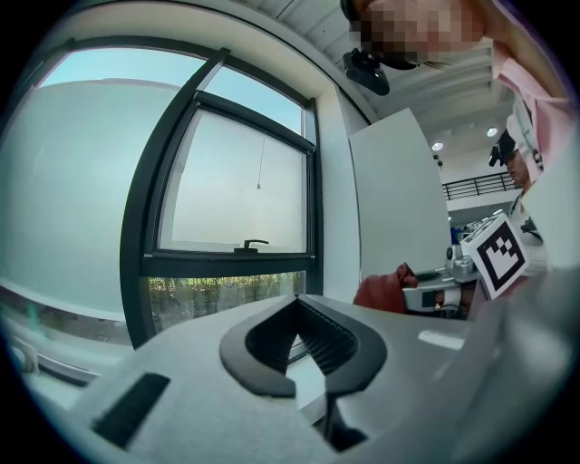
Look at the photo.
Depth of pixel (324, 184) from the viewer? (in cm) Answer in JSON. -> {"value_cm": 91.8}
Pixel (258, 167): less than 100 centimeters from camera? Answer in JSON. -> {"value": true}
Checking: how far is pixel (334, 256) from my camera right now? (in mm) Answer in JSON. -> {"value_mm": 806}
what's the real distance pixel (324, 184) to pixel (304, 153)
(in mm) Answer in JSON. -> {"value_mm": 283}
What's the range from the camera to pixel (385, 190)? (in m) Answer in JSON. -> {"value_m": 0.607}
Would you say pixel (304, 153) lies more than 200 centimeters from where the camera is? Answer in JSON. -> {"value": false}
